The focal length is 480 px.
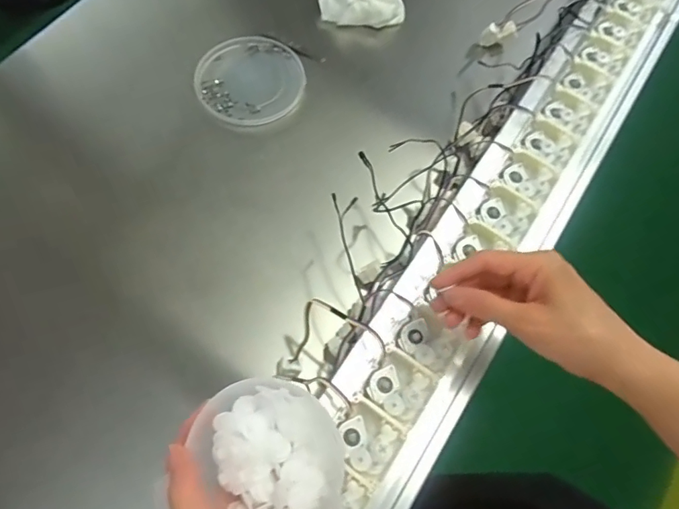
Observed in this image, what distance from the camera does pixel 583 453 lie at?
544 mm

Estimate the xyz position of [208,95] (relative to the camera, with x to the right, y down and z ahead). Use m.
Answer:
(-0.194, -0.235, 0.694)

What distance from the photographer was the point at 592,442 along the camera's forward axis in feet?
1.773

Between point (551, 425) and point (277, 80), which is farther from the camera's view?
point (277, 80)

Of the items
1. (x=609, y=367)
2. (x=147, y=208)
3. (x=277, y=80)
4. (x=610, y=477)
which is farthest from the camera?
(x=147, y=208)

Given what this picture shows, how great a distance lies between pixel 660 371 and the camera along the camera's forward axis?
0.315 meters

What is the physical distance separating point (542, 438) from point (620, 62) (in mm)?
441

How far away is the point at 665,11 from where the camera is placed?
647 mm

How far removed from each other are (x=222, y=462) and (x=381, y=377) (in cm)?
15.6

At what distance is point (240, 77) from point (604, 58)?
1.547 ft

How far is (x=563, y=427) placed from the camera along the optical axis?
55.7 centimetres

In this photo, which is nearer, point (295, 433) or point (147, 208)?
point (295, 433)

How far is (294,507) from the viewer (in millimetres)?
287

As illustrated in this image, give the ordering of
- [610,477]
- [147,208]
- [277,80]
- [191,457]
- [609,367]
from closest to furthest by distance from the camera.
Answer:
1. [191,457]
2. [609,367]
3. [610,477]
4. [277,80]
5. [147,208]

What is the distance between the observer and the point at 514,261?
35.5 cm

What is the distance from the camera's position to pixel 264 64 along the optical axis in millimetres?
720

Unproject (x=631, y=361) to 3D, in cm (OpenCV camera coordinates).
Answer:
(18.4, 6.8, 31.8)

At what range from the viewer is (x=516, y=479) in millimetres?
567

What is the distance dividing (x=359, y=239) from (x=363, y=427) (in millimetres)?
366

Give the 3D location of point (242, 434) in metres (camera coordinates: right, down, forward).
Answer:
(-0.063, 0.115, 0.303)

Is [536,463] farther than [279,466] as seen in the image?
Yes

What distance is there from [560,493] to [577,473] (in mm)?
30

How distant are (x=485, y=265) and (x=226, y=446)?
0.222 m
